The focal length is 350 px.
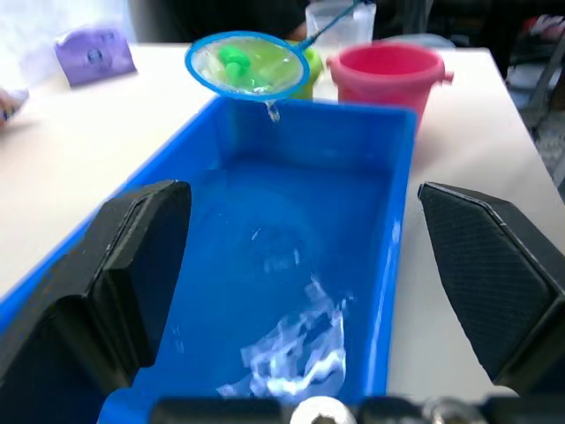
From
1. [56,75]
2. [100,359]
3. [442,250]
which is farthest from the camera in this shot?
[56,75]

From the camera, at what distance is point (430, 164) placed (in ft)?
1.174

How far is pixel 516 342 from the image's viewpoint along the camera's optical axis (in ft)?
0.204

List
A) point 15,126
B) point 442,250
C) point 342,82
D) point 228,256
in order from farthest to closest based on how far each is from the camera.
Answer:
point 15,126
point 342,82
point 228,256
point 442,250

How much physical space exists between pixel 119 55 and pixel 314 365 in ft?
2.117

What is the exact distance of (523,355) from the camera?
6.2 cm

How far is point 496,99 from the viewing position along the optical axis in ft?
1.572

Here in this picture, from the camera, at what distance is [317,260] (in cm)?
25.6

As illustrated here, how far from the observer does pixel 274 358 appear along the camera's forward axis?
20.3 centimetres

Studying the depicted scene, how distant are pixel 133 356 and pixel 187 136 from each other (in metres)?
0.260

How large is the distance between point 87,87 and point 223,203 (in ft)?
1.577

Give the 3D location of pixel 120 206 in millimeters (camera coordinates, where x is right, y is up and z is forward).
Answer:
(-32, 1, 70)

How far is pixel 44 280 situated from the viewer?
0.183 ft

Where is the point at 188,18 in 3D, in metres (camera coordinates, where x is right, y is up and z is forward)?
(-0.234, 0.494, 0.880)

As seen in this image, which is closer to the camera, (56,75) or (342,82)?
(342,82)

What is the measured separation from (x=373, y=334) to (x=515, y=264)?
0.346 ft

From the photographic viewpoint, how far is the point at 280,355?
0.670 ft

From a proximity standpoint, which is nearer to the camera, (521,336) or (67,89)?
(521,336)

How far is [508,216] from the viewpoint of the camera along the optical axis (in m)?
0.069

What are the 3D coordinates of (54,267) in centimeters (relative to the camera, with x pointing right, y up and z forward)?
(-3.8, -1.0, 5.8)

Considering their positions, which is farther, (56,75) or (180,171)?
(56,75)

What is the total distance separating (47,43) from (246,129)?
0.568 m

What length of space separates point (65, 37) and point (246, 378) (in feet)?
2.202
